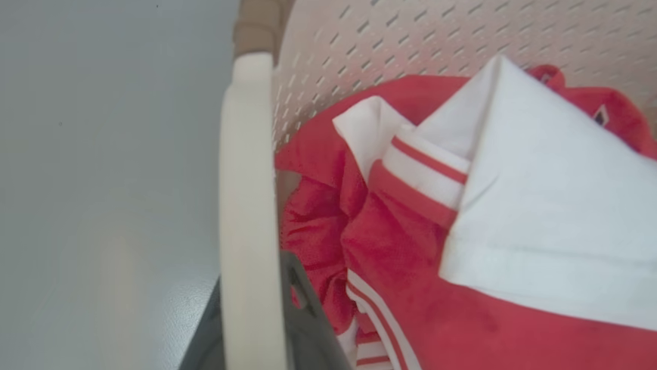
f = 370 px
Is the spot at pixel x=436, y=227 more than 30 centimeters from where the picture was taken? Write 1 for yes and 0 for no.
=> 0
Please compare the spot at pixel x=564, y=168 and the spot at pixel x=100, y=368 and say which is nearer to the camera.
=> the spot at pixel x=564, y=168
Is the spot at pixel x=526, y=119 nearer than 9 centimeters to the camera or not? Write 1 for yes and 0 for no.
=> 0
